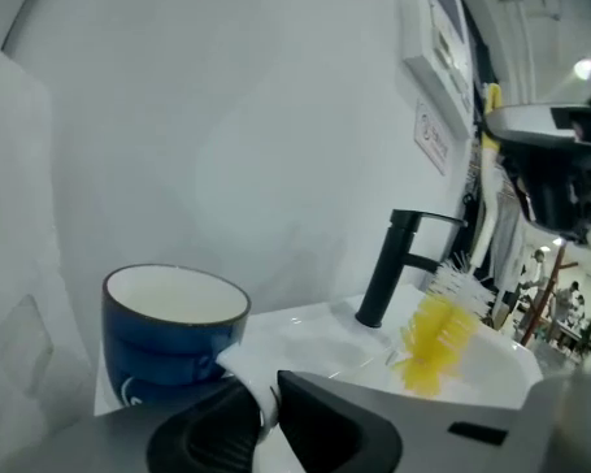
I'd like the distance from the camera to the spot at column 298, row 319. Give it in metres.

0.245

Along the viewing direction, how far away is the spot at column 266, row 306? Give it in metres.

0.284

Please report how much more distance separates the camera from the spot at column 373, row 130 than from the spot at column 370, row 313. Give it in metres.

0.054

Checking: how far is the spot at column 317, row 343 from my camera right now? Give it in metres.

0.215

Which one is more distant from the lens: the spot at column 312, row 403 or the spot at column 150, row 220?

spot at column 150, row 220

